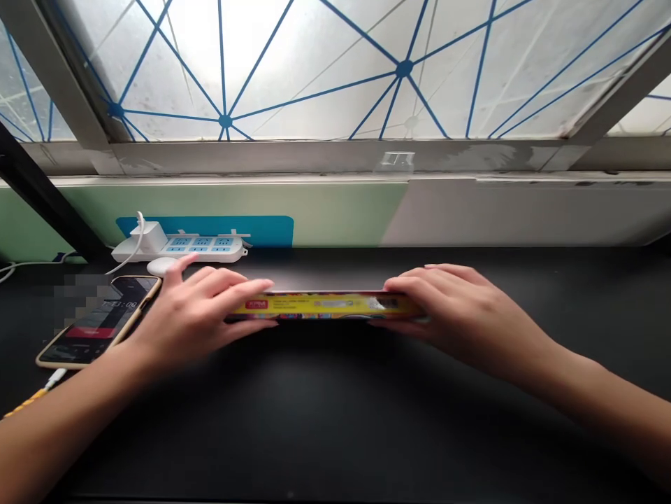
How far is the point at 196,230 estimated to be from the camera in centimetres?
38.7

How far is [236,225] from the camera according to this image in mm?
403

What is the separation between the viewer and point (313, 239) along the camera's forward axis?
45.6 centimetres

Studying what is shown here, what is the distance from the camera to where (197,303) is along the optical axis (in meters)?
0.159

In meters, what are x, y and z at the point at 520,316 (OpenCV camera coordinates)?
(0.137, 0.066, 0.225)

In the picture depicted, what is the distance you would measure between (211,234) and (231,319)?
0.273 metres

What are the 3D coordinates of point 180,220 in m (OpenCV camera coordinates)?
(-0.297, -0.082, 0.364)

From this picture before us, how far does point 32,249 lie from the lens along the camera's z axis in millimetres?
370

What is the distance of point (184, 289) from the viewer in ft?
0.551

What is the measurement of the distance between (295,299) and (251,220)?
0.255m

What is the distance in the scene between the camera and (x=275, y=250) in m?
0.466

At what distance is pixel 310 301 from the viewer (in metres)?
0.236

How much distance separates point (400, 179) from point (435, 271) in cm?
25.2

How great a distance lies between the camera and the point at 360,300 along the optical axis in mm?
247

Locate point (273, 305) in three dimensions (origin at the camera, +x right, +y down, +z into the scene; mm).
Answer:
(-63, 75, 224)
